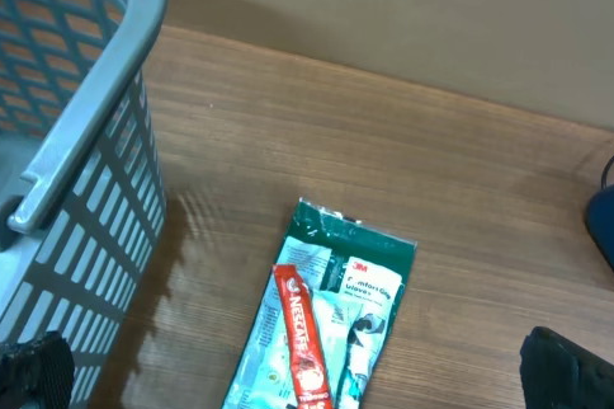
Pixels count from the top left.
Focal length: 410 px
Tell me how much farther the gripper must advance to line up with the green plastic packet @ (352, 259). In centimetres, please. 29.5 cm
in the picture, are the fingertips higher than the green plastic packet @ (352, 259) No
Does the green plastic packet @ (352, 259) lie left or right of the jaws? Right
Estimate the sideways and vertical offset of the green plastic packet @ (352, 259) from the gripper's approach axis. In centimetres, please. Right by 4.6 cm, down by 16.7 cm
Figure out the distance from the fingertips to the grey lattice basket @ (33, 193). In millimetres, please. 121 mm
